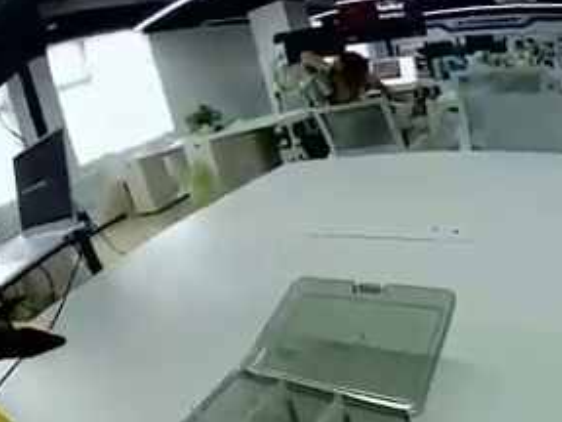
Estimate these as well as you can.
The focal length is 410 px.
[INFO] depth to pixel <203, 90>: 564 cm
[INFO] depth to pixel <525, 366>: 30 cm
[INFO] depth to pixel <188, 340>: 50 cm
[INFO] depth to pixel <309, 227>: 78 cm
